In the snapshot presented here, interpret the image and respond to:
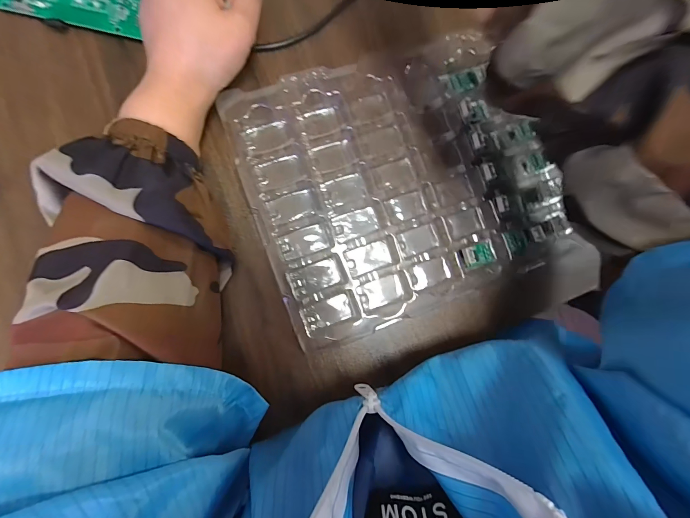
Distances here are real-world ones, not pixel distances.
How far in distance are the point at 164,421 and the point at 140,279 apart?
3.13 inches

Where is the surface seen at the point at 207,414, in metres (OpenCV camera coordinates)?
(-0.086, 0.097, 0.197)

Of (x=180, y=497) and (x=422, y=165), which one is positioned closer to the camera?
(x=180, y=497)

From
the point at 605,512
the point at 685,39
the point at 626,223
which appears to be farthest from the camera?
the point at 626,223

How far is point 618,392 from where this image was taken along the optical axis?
6.38 inches

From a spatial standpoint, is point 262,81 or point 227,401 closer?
point 227,401

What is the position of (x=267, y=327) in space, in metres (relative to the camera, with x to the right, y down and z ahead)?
(-0.062, 0.055, 0.251)

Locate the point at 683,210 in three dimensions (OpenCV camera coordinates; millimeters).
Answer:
(180, -26, 167)

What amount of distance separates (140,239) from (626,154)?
0.890 feet

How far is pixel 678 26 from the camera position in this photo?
13.8 centimetres

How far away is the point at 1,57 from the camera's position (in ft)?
0.758

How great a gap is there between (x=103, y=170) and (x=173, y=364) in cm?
11.7

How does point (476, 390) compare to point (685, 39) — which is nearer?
point (685, 39)

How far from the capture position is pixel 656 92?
151mm

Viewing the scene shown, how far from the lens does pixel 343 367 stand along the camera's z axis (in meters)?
0.255

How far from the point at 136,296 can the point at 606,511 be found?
0.796 ft

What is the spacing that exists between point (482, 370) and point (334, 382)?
11.2 cm

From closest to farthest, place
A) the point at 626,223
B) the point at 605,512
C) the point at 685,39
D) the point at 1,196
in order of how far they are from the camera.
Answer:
the point at 605,512, the point at 685,39, the point at 626,223, the point at 1,196

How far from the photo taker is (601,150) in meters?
0.174

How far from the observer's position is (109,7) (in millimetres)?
237

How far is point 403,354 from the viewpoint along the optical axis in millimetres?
262

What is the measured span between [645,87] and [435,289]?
0.173 meters

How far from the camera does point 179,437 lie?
0.178 metres
